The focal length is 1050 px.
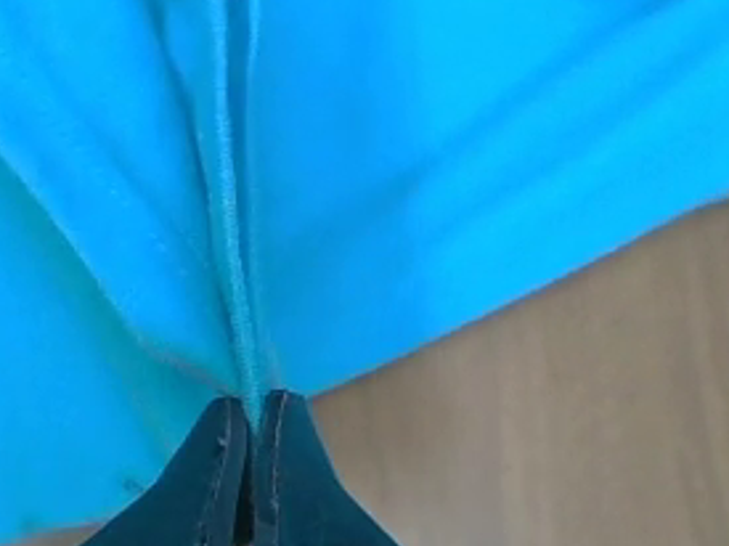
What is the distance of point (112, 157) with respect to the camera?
0.187m

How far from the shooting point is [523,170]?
0.795ft

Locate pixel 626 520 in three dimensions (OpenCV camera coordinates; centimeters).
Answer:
(6.2, 5.9, 25.3)

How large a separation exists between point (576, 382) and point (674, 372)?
24 mm

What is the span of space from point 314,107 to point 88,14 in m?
0.060

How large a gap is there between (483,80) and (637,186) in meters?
0.043

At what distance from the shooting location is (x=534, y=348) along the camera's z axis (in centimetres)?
25.1

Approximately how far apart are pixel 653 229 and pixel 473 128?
0.050 meters

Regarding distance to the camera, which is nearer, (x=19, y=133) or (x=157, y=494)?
(x=157, y=494)

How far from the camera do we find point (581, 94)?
0.244 metres

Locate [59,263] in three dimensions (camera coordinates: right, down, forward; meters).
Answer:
(-0.063, -0.002, 0.212)

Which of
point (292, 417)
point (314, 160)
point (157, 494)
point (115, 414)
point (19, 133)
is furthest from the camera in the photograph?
point (314, 160)

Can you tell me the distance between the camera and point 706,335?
0.255 m

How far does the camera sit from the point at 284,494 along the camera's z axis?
103mm

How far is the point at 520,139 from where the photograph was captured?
242 millimetres

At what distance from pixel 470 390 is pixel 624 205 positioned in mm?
56

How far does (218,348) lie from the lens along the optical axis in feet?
0.585

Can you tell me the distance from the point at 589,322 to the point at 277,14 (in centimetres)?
10.2

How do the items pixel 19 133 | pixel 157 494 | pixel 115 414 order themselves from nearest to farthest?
pixel 157 494 → pixel 19 133 → pixel 115 414

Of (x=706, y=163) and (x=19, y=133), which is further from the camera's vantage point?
(x=706, y=163)

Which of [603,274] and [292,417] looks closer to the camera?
[292,417]

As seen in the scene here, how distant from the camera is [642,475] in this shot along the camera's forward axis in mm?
253

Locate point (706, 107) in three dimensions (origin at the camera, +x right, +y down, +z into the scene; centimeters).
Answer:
(7.8, -3.8, 24.7)
